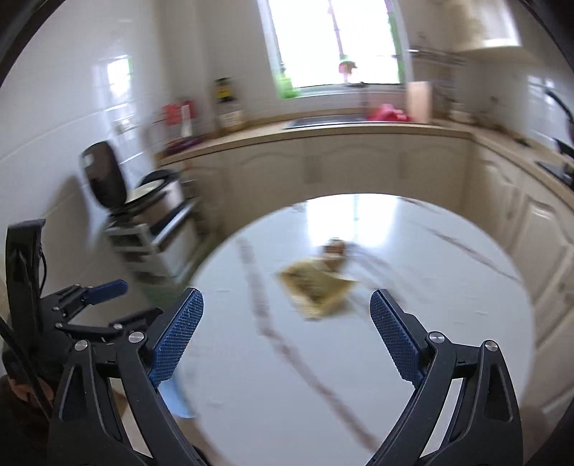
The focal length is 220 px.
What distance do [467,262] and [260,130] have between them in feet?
3.639

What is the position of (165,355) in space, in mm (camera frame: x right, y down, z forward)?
(-46, 48, 68)

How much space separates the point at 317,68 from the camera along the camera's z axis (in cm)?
120.9

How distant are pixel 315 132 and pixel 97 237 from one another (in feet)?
3.522

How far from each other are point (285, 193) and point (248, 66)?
954 mm

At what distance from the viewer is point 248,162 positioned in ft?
3.330

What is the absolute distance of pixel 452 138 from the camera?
2.500 ft

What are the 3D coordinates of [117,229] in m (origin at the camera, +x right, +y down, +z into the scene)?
(-0.679, -0.011, 0.712)

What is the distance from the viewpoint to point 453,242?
1.000ft

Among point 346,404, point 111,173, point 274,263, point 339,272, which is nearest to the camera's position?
point 346,404

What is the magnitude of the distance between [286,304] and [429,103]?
1158 millimetres

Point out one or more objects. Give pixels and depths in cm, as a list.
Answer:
- round white marble table (431, 305): 22.8 cm
- pale blue bin (176, 398): 18.3 cm
- crumpled gold wrapper (318, 289): 27.9 cm
- small brown scrap (334, 251): 30.5 cm

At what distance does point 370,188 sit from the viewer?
0.987 metres

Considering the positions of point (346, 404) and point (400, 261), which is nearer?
point (346, 404)

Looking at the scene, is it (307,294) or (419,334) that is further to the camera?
(307,294)

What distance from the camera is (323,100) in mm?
1252

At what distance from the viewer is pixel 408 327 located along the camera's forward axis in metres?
0.075

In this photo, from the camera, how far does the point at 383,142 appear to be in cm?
85.5
